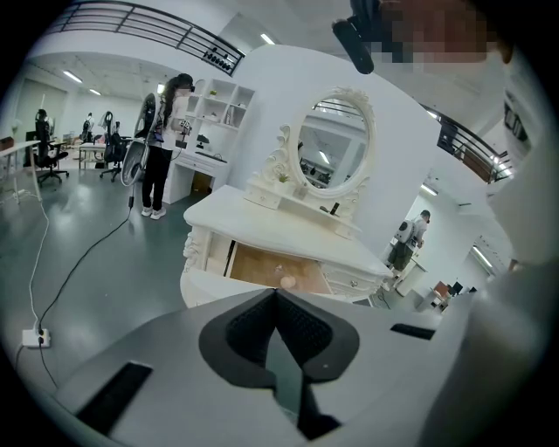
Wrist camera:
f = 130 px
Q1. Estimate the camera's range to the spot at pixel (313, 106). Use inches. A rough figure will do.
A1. 22 in

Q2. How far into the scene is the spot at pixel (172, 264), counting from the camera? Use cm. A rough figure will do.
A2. 93 cm

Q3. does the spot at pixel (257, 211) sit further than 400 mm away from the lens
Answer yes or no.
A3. Yes

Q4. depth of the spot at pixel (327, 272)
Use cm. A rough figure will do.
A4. 50 cm

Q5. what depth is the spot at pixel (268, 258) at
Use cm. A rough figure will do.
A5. 52 cm

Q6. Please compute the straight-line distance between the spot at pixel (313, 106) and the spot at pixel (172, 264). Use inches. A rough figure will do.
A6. 60 in

